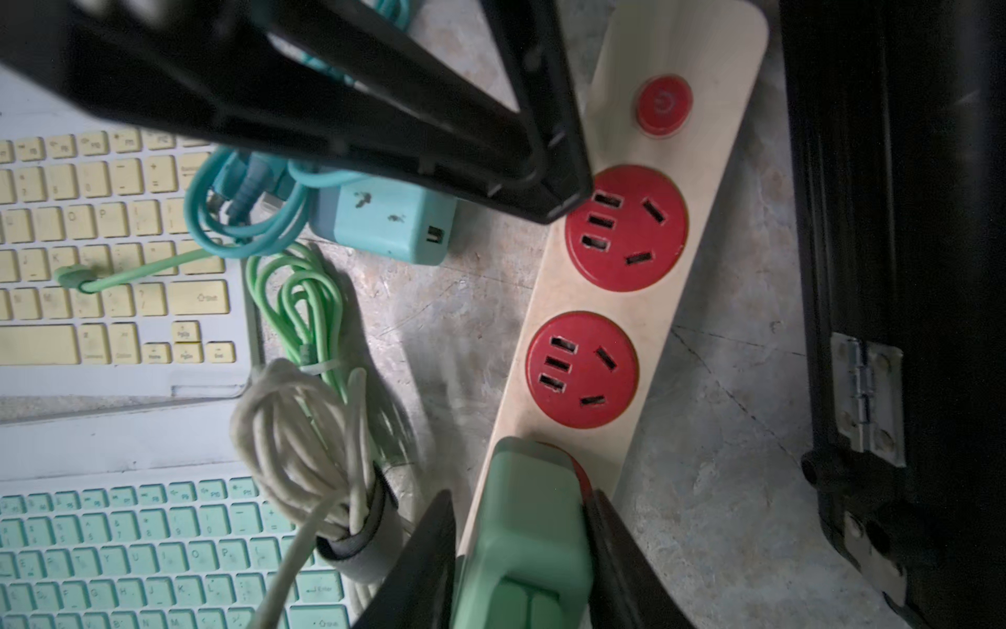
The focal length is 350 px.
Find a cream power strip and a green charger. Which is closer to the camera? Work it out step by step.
Cream power strip: at (681, 70), depth: about 10.8 cm
Green charger: at (528, 523), depth: about 7.7 cm
Comparison: 7.7 < 10.8
Answer: green charger
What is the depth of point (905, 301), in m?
0.091
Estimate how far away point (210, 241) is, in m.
0.115
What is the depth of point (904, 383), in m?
0.094
